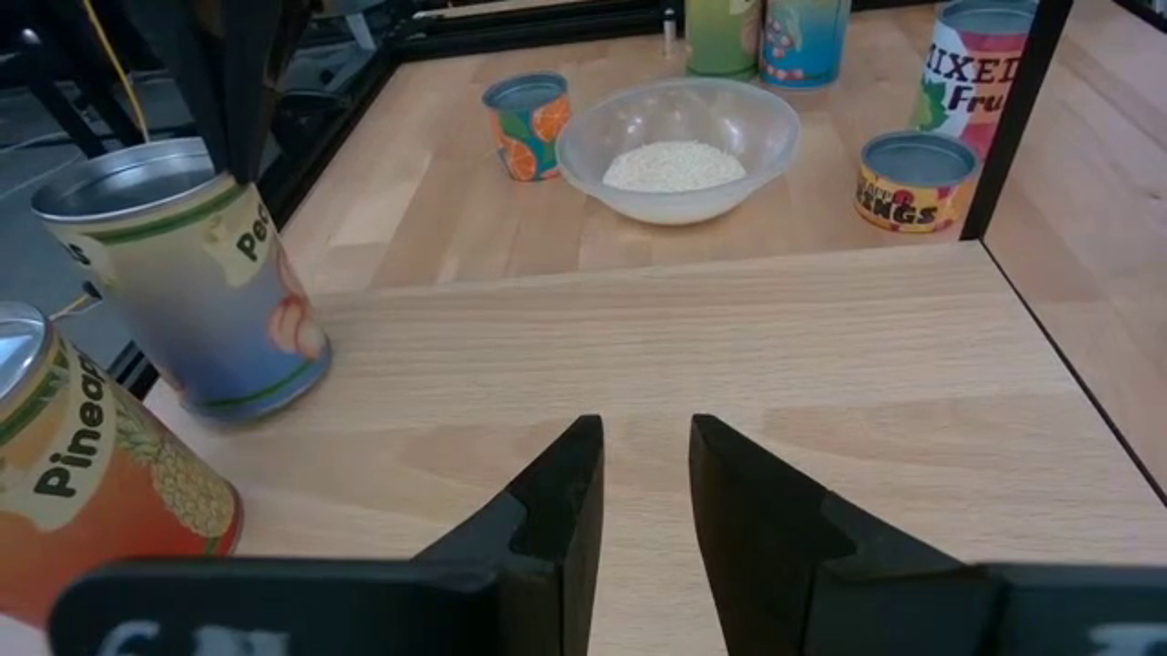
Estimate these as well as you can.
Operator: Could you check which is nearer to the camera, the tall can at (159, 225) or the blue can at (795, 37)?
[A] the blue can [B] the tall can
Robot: [B]
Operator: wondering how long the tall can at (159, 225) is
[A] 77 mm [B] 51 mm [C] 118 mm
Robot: [C]
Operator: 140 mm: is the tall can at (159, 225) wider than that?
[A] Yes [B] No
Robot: [B]
